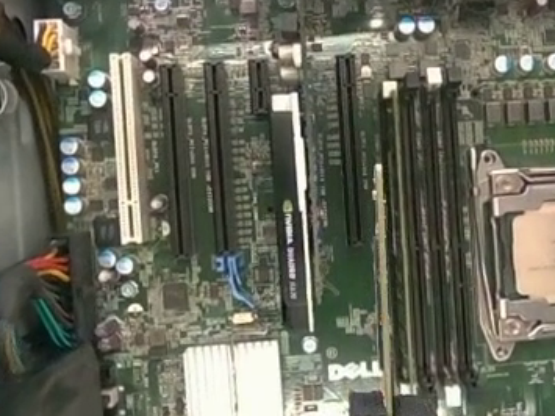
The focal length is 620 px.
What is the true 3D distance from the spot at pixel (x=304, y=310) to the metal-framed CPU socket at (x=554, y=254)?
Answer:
13.6 cm.
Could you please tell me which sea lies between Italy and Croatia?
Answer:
The Adriatic Sea lies between Italy and Croatia.
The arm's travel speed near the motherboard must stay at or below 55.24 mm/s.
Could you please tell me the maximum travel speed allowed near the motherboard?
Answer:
The maximum travel speed allowed near the motherboard is 55.24 mm/s.
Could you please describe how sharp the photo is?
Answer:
The photo is somewhat soft and blurry, so the fine print on the board is hard to read.
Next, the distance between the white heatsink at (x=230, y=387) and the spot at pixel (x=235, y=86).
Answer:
13.9 cm.
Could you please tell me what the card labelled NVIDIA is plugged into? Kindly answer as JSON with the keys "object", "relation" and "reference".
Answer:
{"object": "NVIDIA card", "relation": "in", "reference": "green circuit board"}
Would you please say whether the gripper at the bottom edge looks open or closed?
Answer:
The gripper appears to be closed around a thin upright board.
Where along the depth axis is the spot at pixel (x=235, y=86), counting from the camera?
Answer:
29.6 cm.
